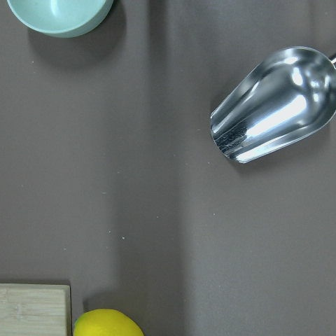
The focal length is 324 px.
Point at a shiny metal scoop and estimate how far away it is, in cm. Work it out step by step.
Position in the image: (278, 104)
Endpoints: (291, 47), (328, 122)
Span in pixels = √((328 − 291)² + (122 − 47)²) = 84 px
Real span ≈ 9.2 cm
Distance = focal length × real span ÷ span in pixels = 324 × 9.2 ÷ 84 = 35.5 cm
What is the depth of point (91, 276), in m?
0.414
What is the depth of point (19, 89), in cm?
43.4
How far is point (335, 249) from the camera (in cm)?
37.6
